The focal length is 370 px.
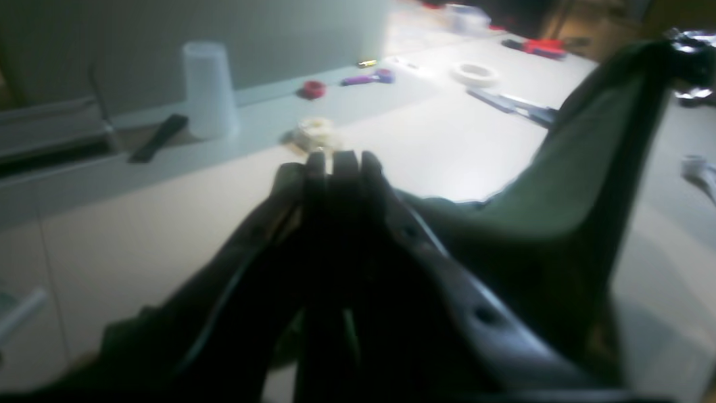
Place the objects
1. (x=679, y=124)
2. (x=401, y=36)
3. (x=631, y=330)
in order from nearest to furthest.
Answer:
(x=631, y=330) → (x=679, y=124) → (x=401, y=36)

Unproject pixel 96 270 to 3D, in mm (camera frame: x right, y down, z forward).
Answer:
(-275, 73, 373)

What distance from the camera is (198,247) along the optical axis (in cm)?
41.2

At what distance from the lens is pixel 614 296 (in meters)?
0.434

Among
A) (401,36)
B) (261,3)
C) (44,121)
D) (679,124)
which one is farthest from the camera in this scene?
(401,36)

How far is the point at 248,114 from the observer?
65.7cm

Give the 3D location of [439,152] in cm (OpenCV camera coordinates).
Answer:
(13.7, -8.4, 62.9)

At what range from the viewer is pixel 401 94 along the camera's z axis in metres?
0.790

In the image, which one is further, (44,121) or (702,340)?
(44,121)

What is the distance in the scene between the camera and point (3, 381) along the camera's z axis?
0.929ft

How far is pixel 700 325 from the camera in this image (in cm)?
41.8

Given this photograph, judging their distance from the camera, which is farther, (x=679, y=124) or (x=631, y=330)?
(x=679, y=124)

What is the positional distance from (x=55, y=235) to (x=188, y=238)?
14.7cm

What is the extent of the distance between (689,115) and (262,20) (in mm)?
976

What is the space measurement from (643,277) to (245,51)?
2.350 ft

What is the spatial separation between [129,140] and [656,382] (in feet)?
2.366

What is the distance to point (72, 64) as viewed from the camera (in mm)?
513

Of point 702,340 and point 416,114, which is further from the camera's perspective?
point 416,114

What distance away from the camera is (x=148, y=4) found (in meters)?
0.540

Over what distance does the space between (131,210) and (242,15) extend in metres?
0.410

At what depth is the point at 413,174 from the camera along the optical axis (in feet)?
1.877

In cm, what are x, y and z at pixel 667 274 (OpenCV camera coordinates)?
(38.2, 9.0, 47.0)

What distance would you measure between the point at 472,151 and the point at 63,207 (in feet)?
1.991
